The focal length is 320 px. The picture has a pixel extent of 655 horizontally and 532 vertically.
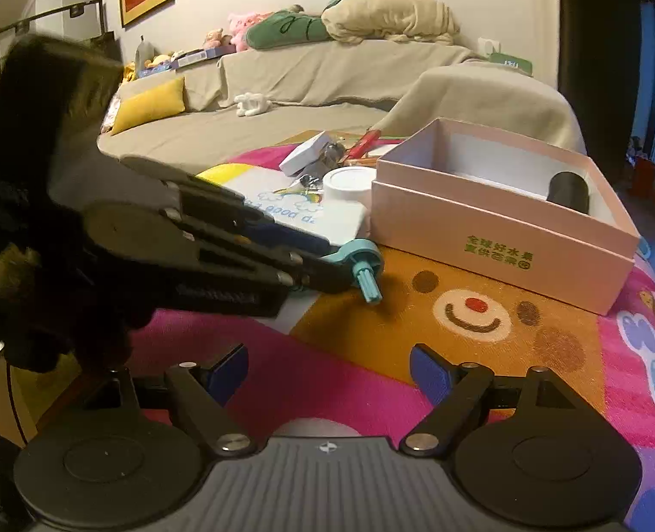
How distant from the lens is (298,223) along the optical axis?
28.0 cm

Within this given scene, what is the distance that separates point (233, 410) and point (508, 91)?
51.7 centimetres

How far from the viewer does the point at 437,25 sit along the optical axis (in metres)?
0.798

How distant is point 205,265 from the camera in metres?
0.112

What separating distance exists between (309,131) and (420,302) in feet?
1.572

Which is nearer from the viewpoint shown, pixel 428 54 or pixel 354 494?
pixel 354 494

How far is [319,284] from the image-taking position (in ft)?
0.564

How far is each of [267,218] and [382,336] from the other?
0.311 ft

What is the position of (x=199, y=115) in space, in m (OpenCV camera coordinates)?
(-0.552, -0.651, 1.196)

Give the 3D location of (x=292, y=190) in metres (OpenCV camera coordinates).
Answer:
(-0.037, -0.080, 0.331)

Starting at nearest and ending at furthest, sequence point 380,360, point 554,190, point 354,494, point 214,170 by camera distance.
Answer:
point 354,494 → point 380,360 → point 554,190 → point 214,170

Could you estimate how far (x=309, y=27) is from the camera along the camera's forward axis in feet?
3.148

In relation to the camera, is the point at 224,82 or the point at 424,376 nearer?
the point at 424,376

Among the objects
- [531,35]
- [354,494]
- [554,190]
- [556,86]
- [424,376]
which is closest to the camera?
[354,494]

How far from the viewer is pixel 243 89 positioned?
1.254 meters

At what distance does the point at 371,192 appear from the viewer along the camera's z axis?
23.8 cm

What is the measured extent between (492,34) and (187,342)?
4.492 ft

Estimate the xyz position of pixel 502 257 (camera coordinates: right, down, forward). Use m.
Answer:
(0.120, -0.006, 0.196)

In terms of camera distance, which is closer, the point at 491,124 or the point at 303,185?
the point at 303,185

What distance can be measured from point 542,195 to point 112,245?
15.89 inches

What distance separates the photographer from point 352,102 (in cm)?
106.6

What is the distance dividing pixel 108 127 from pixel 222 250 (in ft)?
6.652

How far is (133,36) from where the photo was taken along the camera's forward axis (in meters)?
1.564
